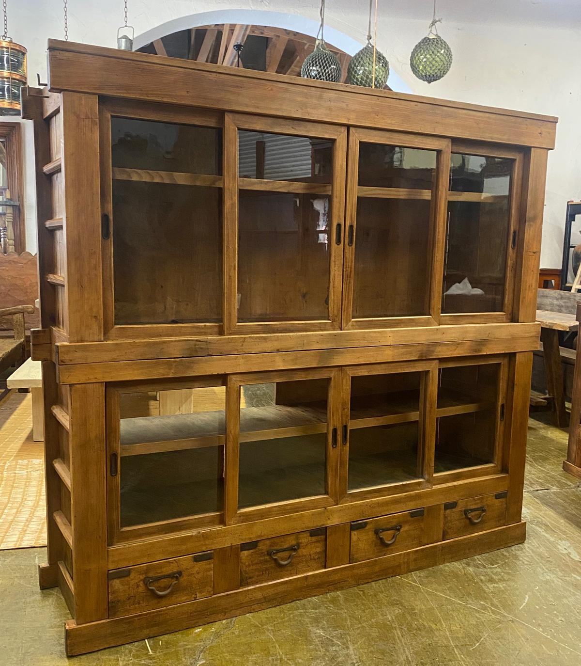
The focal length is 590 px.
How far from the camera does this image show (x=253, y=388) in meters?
1.96

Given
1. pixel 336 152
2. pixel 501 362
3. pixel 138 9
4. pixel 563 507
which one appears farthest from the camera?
pixel 138 9

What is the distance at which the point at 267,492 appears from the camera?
201 centimetres

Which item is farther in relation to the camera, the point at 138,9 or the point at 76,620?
the point at 138,9

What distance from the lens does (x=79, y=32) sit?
423cm

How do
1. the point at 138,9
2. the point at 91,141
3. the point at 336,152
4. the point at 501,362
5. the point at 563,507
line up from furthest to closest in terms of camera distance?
the point at 138,9
the point at 563,507
the point at 501,362
the point at 336,152
the point at 91,141

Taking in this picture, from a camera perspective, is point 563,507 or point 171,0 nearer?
point 563,507

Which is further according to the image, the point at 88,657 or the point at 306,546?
the point at 306,546

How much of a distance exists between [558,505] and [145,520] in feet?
6.72

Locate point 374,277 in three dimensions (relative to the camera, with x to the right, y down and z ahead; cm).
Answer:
(31, -21, 218)

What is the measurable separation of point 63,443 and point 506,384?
1.69 meters

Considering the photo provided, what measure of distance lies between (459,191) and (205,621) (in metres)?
1.73

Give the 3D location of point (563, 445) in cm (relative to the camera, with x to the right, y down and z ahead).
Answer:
(177, 73, 381)

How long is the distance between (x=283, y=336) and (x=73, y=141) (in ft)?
2.75

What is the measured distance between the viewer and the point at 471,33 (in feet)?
15.8

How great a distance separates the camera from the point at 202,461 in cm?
191

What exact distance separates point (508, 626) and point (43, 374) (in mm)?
1732

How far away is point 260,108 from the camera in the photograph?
70.2 inches

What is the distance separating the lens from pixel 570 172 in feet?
17.3

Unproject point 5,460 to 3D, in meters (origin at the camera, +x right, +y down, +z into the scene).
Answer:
(-1.62, 0.73, 3.34)

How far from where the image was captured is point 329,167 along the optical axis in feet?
6.36

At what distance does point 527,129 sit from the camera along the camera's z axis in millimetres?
2221

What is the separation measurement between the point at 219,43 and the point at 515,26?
10.4 ft
